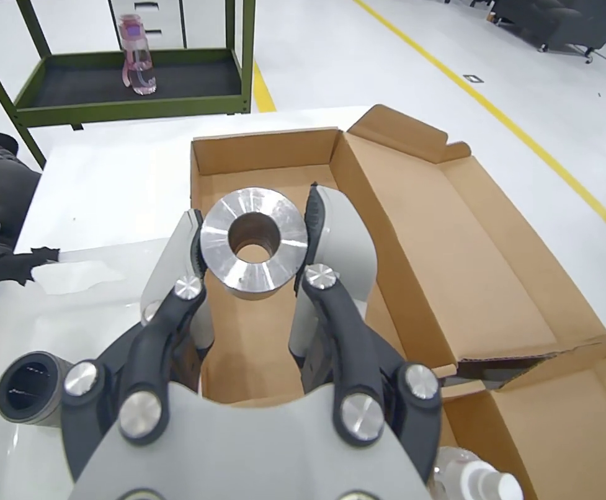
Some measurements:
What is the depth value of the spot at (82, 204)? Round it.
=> 37 cm
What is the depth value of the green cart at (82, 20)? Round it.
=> 182 cm
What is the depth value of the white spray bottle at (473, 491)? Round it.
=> 18 cm
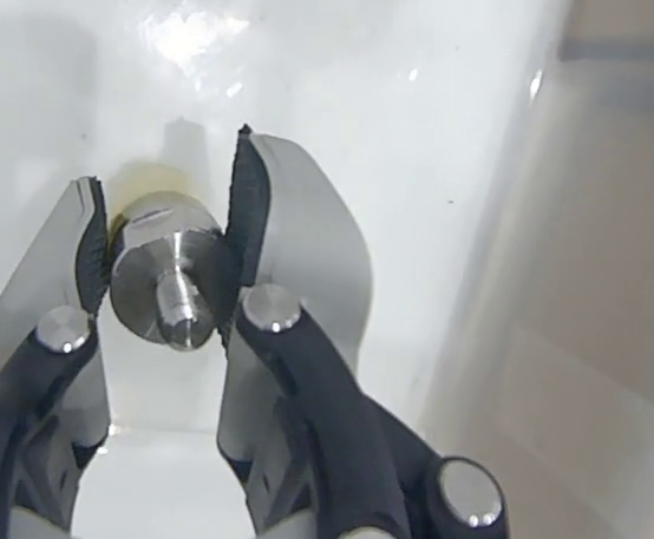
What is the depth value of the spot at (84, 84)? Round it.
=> 13 cm
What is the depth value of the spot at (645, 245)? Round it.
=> 15 cm
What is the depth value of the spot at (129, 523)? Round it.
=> 19 cm
